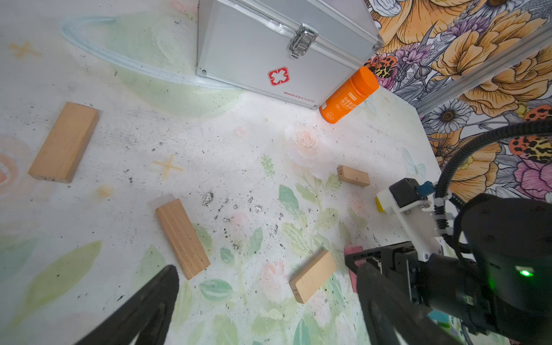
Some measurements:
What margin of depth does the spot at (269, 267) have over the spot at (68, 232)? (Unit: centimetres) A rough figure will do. 8
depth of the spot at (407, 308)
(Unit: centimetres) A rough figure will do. 7
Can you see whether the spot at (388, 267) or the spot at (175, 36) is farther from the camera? spot at (175, 36)
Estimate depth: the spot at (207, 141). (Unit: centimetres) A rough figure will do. 27
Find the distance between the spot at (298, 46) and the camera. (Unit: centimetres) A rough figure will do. 27
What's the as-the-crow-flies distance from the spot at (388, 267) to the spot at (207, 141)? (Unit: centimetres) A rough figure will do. 28
